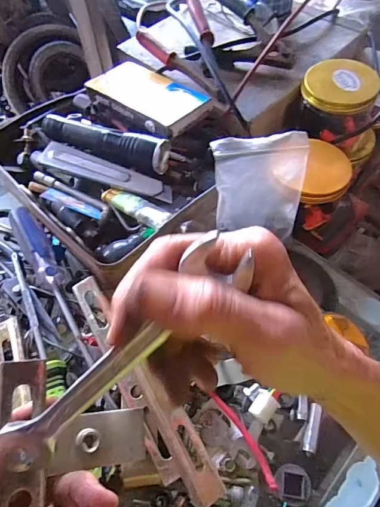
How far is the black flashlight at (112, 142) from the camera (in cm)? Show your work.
Opposite edges: (40, 125), (168, 161)
Physical span ≈ 14.1 cm
Span in pixels = √((168 - 40)² + (161 - 125)²) = 133 px
Focal length ≈ 360 px
Distance from the camera = focal length × physical span / span in pixels = 360 × 14.1 / 133 = 38.2 cm
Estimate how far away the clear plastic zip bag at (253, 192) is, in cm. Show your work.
Opposite edges: (283, 132), (283, 240)
Physical span ≈ 10.4 cm
Span in pixels = 240 - 132 = 108 px
Distance from the camera = focal length × physical span / span in pixels = 360 × 10.4 / 108 = 34.7 cm
